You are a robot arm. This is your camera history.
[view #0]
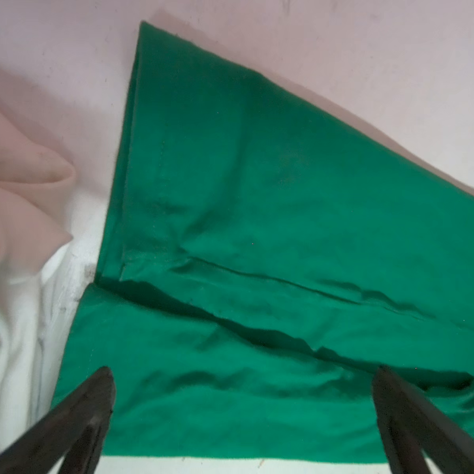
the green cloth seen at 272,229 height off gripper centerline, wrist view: 1.7 centimetres up
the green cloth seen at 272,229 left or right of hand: Right
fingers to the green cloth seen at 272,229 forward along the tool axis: 8.4 centimetres
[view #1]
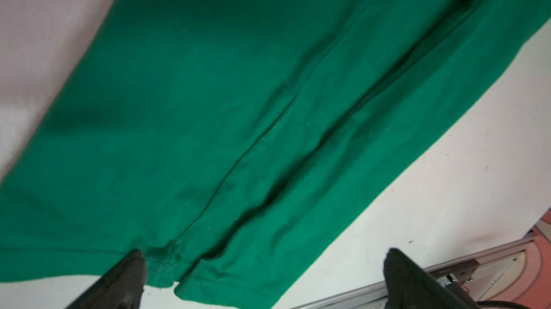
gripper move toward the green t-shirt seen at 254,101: 0.4 centimetres left, 3.7 centimetres up, 7.1 centimetres forward
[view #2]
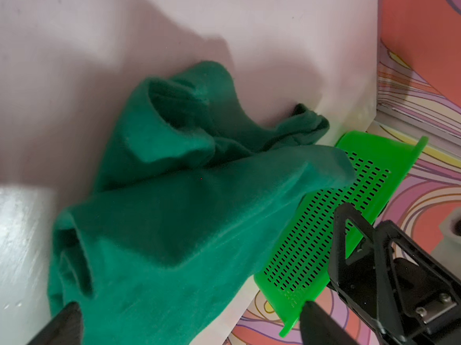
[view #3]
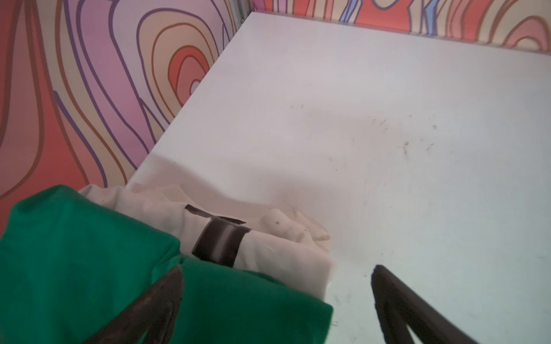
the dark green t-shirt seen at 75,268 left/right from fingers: 12.4 centimetres left
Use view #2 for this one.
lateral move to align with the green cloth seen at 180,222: 0.3 centimetres left
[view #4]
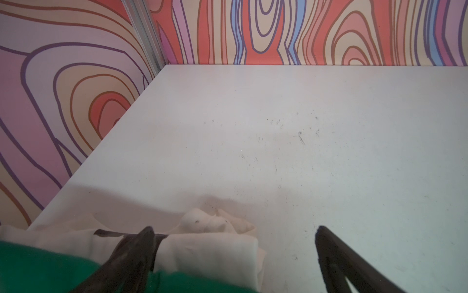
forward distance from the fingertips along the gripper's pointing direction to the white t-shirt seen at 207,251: 0.5 centimetres
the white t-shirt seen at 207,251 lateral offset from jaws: 1.7 centimetres left
